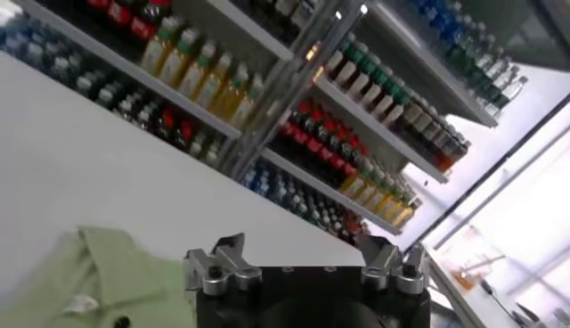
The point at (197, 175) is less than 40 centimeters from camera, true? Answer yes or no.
No.
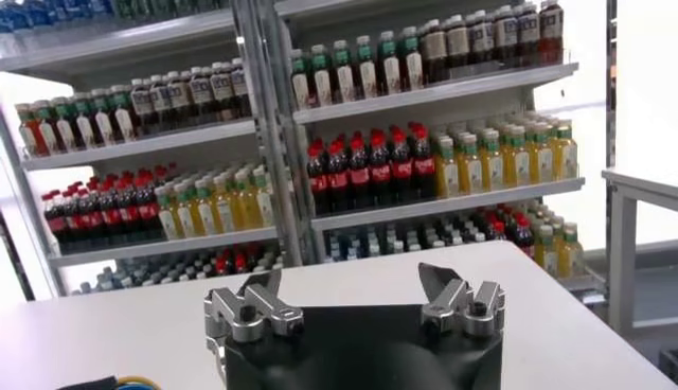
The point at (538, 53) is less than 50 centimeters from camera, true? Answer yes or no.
No.
